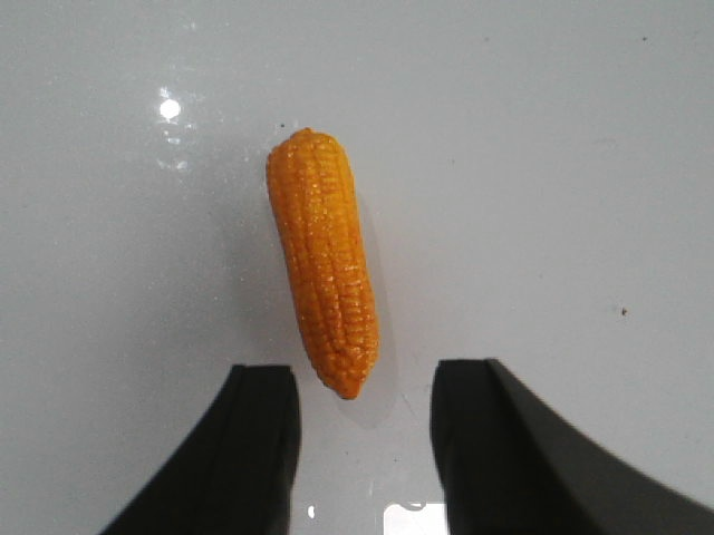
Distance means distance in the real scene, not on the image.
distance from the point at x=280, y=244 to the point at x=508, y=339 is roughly 133 mm
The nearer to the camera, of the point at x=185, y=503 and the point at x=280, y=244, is the point at x=185, y=503.
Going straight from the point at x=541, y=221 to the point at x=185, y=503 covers 276 mm.
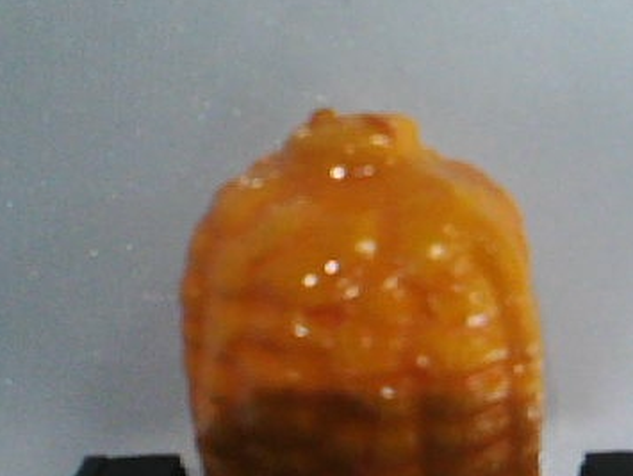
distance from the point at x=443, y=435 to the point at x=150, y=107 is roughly 62 mm
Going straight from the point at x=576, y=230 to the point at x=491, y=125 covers 20 mm.
